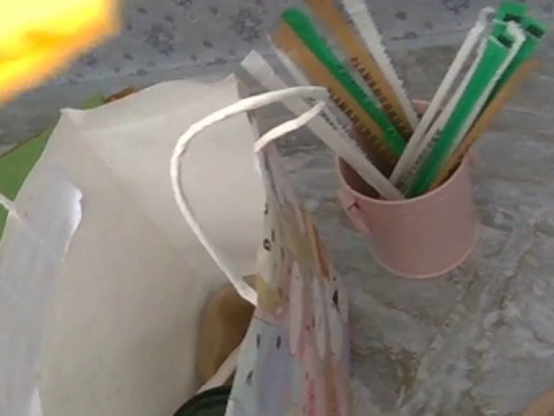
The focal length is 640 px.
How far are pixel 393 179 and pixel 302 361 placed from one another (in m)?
0.226

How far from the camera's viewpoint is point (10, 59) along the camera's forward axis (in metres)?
0.108

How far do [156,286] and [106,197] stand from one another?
0.305ft

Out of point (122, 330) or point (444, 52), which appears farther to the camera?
point (444, 52)

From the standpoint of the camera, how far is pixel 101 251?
0.401m

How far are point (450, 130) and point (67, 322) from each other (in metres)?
0.272

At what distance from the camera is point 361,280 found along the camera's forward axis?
0.547 meters

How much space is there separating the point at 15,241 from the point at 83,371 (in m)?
0.092

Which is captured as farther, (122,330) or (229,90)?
(122,330)

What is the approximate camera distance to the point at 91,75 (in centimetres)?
85.3

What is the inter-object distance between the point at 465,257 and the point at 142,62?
49.6cm

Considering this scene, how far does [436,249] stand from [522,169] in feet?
0.405

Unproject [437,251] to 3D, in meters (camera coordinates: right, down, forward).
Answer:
(0.123, 0.033, 0.500)

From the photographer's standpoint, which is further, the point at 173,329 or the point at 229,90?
the point at 173,329

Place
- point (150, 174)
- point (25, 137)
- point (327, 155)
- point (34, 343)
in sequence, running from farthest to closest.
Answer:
1. point (25, 137)
2. point (327, 155)
3. point (150, 174)
4. point (34, 343)

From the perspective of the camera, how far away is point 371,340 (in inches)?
20.22

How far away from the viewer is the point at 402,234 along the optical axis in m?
0.476

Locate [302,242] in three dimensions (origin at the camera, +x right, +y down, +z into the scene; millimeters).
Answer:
(14, 20, 362)

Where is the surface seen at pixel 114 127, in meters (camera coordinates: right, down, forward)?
(-0.097, -0.048, 0.373)

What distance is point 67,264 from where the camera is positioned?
368mm

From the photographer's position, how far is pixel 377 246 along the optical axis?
1.673 ft

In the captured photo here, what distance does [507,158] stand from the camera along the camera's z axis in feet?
1.863

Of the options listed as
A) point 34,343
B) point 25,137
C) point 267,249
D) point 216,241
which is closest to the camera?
point 267,249
